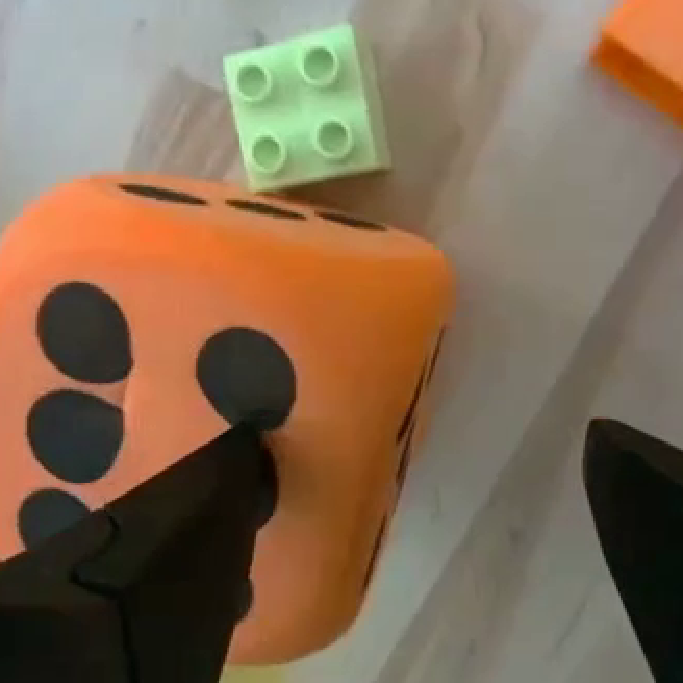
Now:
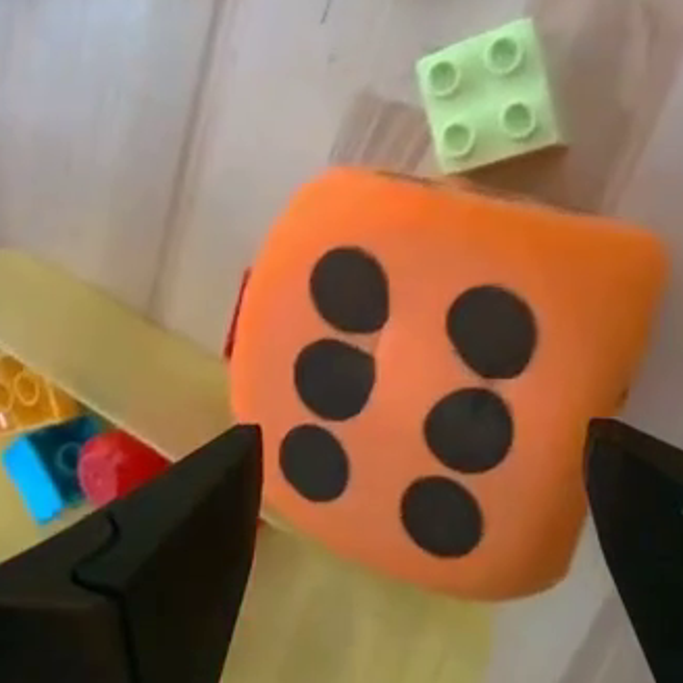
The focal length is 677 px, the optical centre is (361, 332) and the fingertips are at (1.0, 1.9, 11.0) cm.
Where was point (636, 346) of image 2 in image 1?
[409, 391]
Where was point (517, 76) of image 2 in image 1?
[334, 90]
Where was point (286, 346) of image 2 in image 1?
[15, 398]
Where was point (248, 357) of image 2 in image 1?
out of view
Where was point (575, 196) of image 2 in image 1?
[400, 217]
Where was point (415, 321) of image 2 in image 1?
[163, 368]
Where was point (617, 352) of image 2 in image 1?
[387, 400]
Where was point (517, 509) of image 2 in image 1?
[292, 568]
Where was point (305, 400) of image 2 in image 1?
[42, 461]
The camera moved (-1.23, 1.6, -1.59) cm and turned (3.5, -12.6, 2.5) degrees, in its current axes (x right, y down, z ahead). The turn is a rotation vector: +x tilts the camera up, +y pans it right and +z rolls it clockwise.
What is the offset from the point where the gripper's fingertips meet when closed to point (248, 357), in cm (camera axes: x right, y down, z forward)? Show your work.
In image 1: out of view, so can't triangulate
Estimated depth ~ 14.3 cm
Right of the camera = (x - centre x) * depth / focal length = (248 - 361) * 14.3 / 677 = -2.4 cm
Down from the camera = (y - centre y) * depth / focal length = (357 - 332) * 14.3 / 677 = 0.5 cm
Offset = (right, down, depth) - fingertips = (-2.4, 0.5, 14.3) - (1.0, 1.9, 11.0) = (-3.4, -1.4, 3.3) cm
If I closed now, would that point be between the fingertips? no
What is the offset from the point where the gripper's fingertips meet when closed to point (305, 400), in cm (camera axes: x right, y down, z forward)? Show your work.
In image 1: (42, 461)
Lens distortion: small
Corrected for the turn = (42, 461) rotated by (-3.5, 12.6, -2.5) degrees = (213, 503)
Shift in y = 503 - 400 = 103 px
Pixels from centre = 503 - 332 = 171 px
Depth = (focal length * move down - pixels from centre * move ahead) / shift = (677 * 1.6 - 171 * (-1.59)) / 103 = (1083.2 - (-271.89)) / 103 = 1355.09 / 103 = 13.2 cm
Right of the camera = (x - centre x) * depth / focal length = (305 - 361) * 13.2 / 677 = -1.1 cm
Down from the camera = (y - centre y) * depth / focal length = (400 - 332) * 13.2 / 677 = 1.3 cm
Offset = (right, down, depth) - fingertips = (-1.1, 1.3, 13.2) - (1.0, 1.9, 11.0) = (-2.1, -0.6, 2.2) cm
If I closed now, would that point be between the fingertips? no
